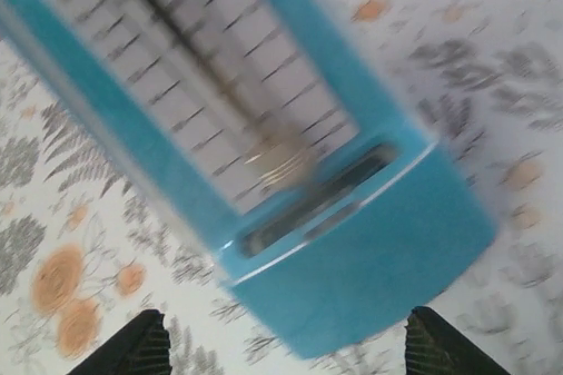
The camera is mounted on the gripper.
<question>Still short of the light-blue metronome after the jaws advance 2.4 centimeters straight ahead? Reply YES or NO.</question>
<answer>YES</answer>
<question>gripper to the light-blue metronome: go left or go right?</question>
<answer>Right</answer>
